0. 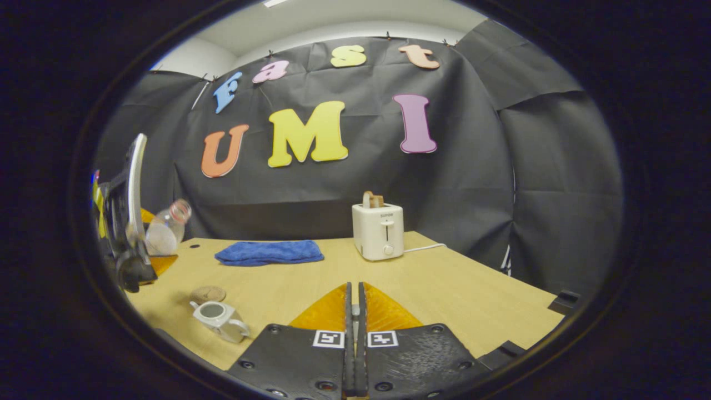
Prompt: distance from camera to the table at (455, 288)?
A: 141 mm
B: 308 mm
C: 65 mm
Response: B

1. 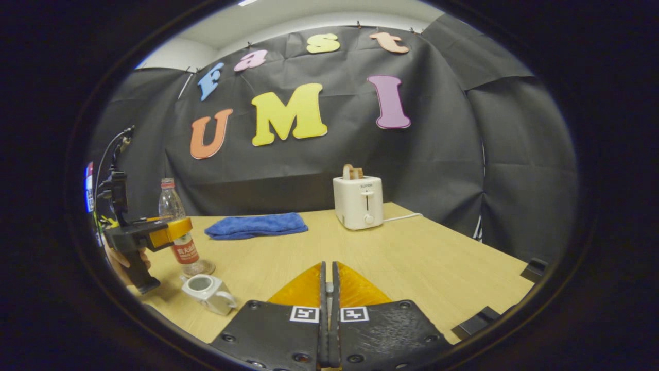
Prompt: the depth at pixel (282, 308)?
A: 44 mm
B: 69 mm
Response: B

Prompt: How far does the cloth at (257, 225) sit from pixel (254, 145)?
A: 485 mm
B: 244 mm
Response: A

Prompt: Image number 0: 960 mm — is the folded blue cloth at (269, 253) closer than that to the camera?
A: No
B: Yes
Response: B

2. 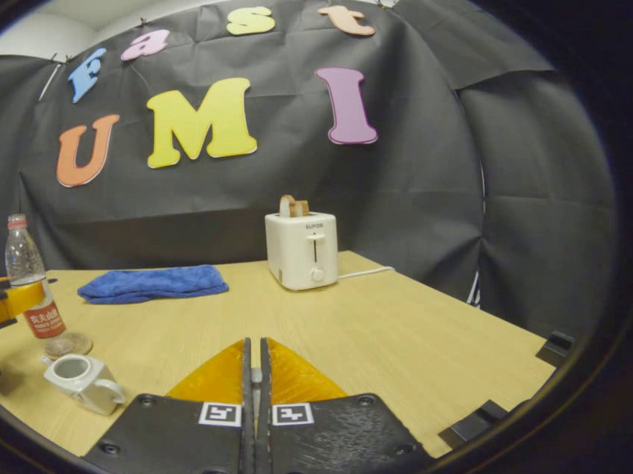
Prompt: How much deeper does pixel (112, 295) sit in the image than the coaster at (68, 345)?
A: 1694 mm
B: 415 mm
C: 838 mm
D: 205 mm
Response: D

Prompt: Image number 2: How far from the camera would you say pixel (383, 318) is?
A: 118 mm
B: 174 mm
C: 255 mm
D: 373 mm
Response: D

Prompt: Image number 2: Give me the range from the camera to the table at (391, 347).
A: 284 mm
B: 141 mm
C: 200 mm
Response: A

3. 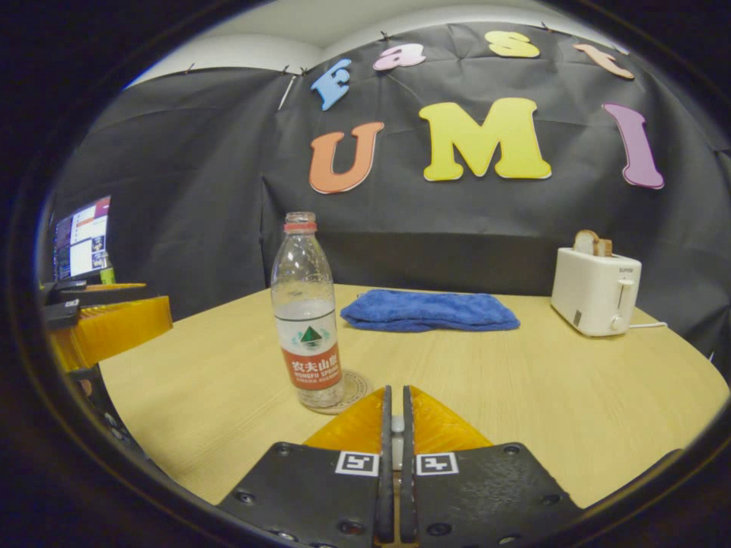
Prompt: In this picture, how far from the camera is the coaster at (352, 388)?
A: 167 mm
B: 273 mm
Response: B

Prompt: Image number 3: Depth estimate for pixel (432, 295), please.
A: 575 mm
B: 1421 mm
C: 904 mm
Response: A

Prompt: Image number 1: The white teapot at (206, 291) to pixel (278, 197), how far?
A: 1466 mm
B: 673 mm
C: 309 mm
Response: B

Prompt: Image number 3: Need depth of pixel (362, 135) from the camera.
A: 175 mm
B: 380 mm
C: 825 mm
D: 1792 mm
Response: C

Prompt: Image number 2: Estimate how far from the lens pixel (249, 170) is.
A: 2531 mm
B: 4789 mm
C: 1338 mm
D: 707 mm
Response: D

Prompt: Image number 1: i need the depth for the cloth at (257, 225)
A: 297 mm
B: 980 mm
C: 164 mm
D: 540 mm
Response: D

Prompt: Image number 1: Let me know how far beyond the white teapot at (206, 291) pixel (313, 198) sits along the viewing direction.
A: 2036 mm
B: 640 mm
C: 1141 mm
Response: B

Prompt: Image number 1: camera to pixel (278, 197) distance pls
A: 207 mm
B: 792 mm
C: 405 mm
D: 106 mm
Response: B

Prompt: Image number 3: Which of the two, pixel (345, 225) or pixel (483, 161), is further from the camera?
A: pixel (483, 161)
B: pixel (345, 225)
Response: B

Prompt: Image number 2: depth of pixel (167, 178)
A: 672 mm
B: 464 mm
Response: A

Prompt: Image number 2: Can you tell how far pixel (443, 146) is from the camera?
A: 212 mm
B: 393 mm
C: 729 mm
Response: C

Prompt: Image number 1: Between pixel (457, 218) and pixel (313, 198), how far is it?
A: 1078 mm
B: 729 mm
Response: B

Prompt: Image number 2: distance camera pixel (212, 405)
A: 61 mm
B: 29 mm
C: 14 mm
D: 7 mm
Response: A

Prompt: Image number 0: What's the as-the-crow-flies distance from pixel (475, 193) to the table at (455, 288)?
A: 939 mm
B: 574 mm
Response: B

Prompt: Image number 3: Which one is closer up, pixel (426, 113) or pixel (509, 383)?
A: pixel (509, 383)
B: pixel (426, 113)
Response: A

